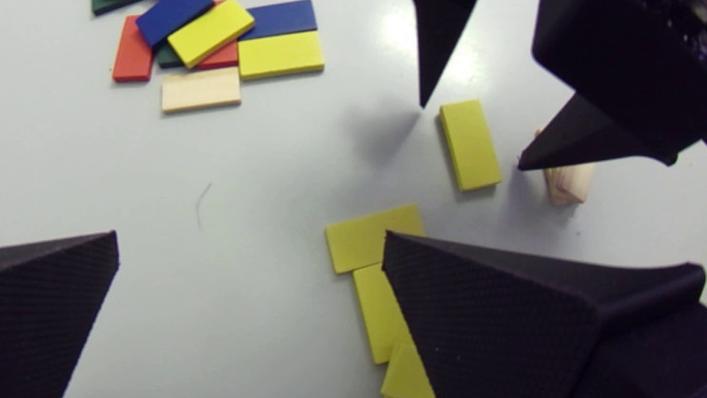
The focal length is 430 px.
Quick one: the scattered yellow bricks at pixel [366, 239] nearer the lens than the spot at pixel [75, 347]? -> no
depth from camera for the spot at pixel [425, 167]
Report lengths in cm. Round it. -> 20 centimeters, roughly.
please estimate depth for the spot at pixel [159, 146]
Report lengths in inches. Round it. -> Around 8 inches.
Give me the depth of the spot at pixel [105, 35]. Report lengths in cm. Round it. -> Maybe 20 centimeters.
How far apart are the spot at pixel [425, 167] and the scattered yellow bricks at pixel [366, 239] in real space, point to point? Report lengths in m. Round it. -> Best guess: 0.04 meters.
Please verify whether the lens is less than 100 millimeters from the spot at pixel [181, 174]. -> no
